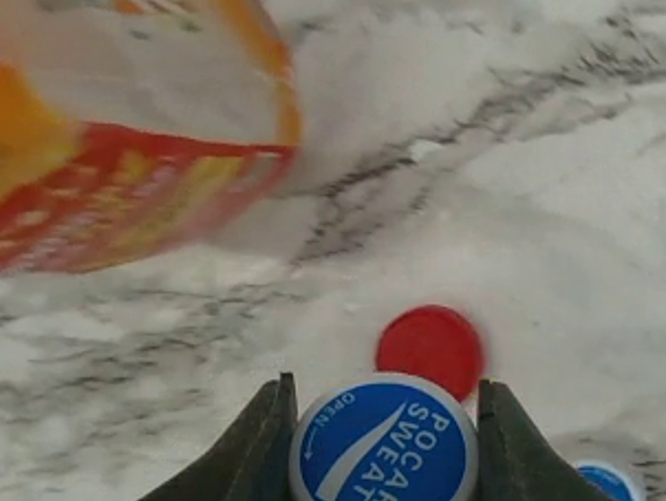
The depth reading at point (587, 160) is 246 mm.
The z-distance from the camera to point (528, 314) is 253 mm.
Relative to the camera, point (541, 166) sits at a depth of 251 mm.
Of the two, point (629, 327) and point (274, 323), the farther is point (274, 323).
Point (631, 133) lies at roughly 242 mm from the camera.
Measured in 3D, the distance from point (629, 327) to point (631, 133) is 56 mm.
